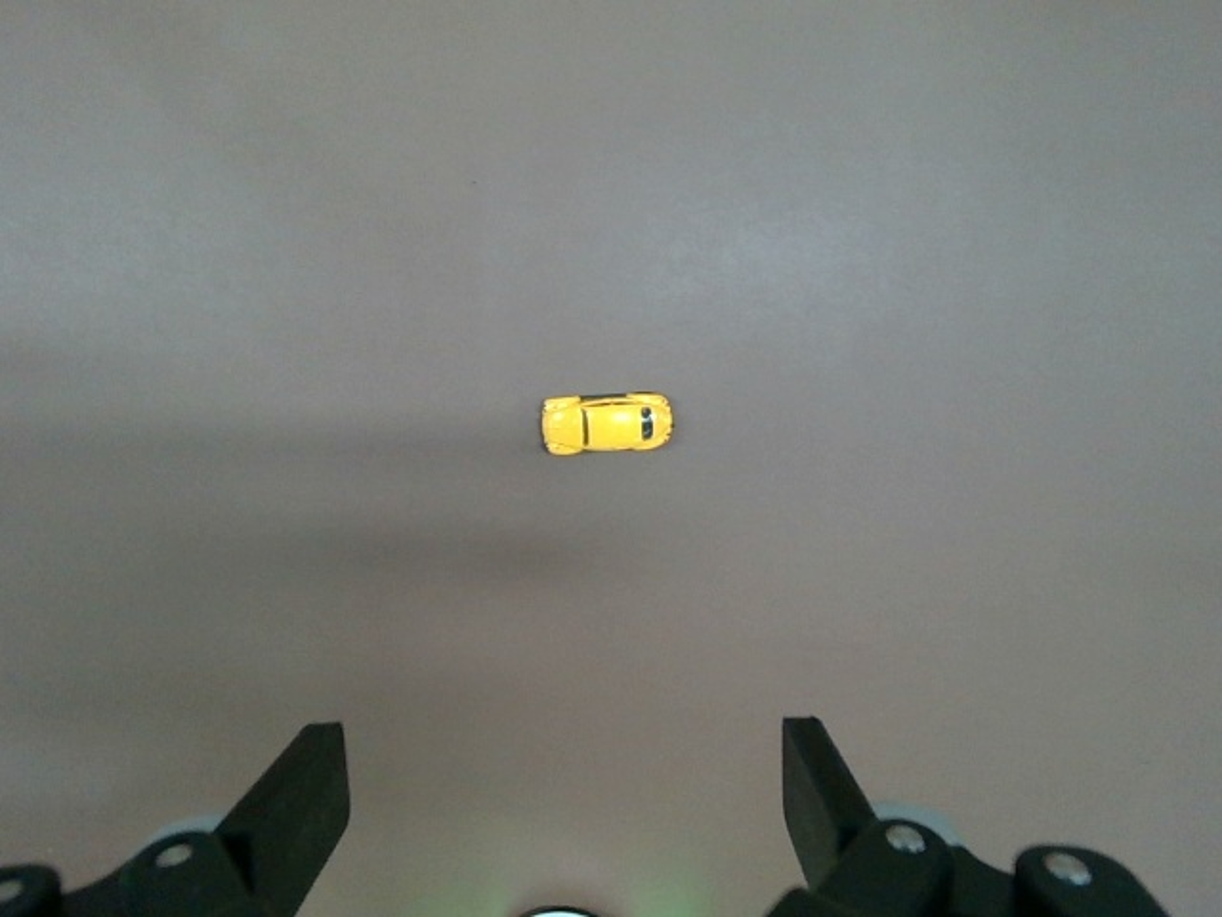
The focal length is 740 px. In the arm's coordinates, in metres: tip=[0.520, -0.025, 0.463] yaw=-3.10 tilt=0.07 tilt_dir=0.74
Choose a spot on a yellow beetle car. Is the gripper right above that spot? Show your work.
Yellow beetle car: at (634, 421)
Where the gripper would land: (625, 448)
Error right in the image ~ 0.008 m
Error up in the image ~ 0.022 m
Image right, in the arm's axes = (cos(yaw), sin(yaw)) = (cos(-3.10), sin(-3.10)) = (-0.999, -0.042)
Image up, in the arm's axes = (-sin(yaw), cos(yaw)) = (0.042, -0.999)
Move = error right * image right + error up * image up = 0.008 * (-0.999, -0.042) + 0.022 * (0.042, -0.999) = (-0.007, -0.022) m
Goal = tip + move = (0.520, -0.025) + (-0.007, -0.022) = (0.513, -0.047) m
Distance to move = sqrt((-0.007)**2 + (-0.022)**2) = 0.023 m
Lined up (within 0.02 m)? 0.023 >= 0.02, so no
